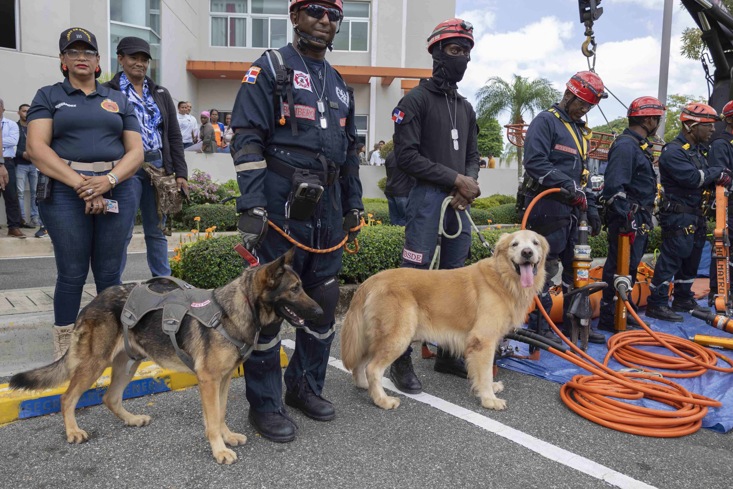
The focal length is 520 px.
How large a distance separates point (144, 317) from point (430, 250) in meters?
2.27

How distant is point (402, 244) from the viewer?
634cm

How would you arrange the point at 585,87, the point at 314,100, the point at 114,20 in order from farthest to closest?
the point at 114,20
the point at 585,87
the point at 314,100

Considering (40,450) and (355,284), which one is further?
(355,284)

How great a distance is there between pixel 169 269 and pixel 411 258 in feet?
7.82

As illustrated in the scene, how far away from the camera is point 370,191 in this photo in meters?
18.2

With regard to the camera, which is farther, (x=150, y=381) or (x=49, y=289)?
(x=49, y=289)

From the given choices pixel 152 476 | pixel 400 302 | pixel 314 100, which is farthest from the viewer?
pixel 400 302

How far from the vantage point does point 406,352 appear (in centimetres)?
403

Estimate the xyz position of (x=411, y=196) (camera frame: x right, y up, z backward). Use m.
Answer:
(0.37, 0.40, -4.35)

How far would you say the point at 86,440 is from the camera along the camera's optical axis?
2.93 metres

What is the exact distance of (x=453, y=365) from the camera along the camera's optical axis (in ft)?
14.5

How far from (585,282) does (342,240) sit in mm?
2812

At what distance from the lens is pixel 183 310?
286 cm

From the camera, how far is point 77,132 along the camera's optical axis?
3486 millimetres

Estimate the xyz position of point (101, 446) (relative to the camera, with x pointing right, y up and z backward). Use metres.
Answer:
(-1.49, -1.13, -2.88)

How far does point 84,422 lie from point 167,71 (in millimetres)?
16803

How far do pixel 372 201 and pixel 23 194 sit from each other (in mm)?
9442

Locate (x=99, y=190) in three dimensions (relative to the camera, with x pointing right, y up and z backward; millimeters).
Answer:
(-1788, 359, -3428)

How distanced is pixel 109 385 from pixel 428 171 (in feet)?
8.91

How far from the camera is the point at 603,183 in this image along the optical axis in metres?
5.87

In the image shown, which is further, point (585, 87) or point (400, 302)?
point (585, 87)

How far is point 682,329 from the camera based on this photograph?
598 cm
